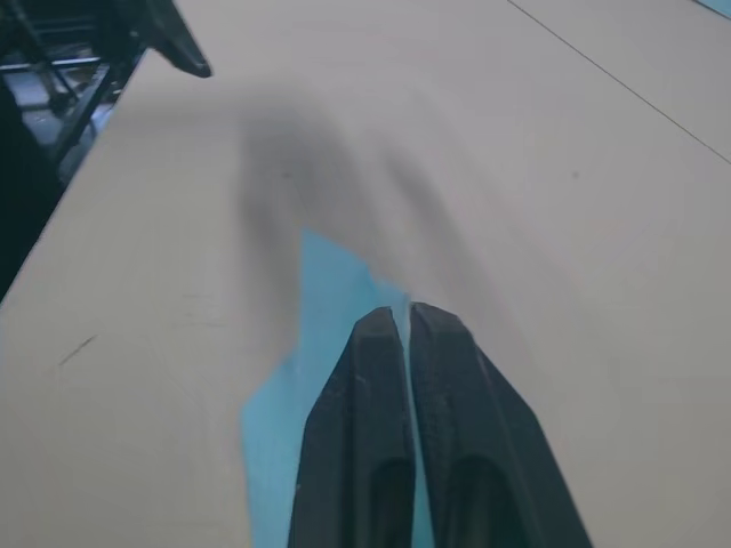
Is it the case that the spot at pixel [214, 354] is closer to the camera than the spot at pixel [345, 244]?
yes

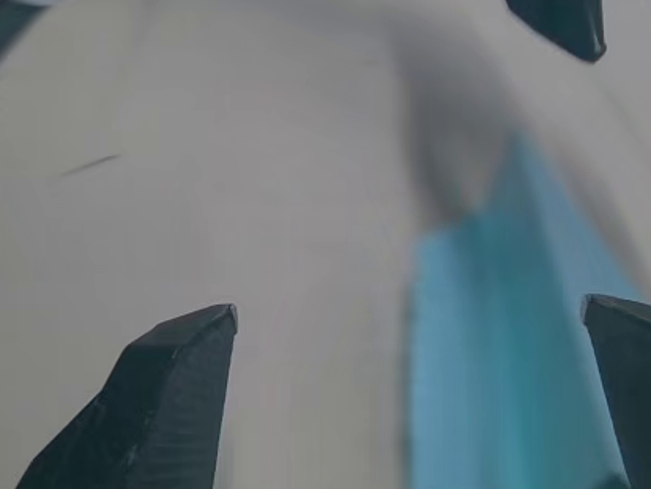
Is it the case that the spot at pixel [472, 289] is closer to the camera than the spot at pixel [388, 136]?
yes

